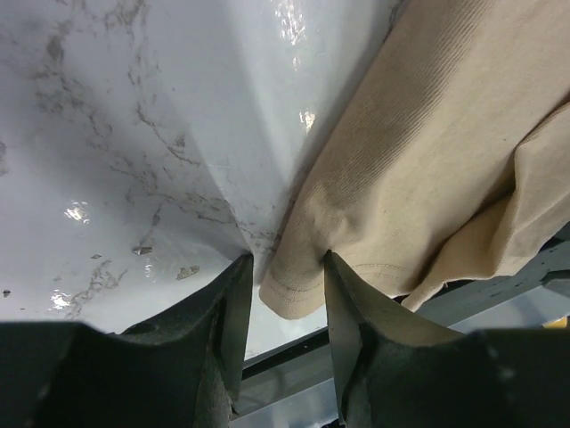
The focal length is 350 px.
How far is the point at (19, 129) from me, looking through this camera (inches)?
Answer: 3.0 in.
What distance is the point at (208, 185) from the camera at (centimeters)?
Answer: Approximately 11.0 cm.
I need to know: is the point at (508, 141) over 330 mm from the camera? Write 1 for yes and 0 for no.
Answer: 0
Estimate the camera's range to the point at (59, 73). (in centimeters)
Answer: Depth: 7.1 cm.
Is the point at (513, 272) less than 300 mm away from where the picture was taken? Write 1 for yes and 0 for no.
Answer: 1
